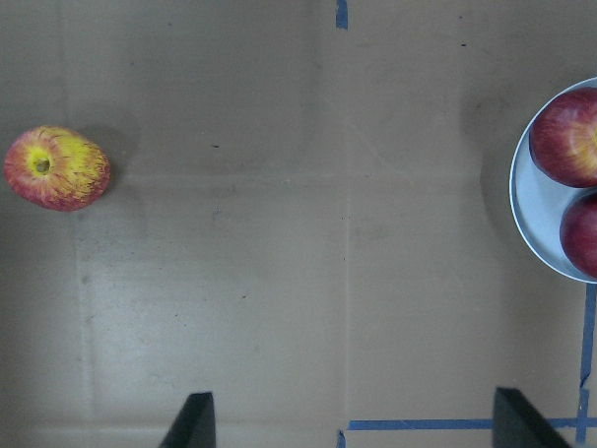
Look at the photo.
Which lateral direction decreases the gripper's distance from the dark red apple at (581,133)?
right

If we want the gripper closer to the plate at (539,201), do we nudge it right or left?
right

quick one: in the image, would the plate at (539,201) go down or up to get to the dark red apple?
up

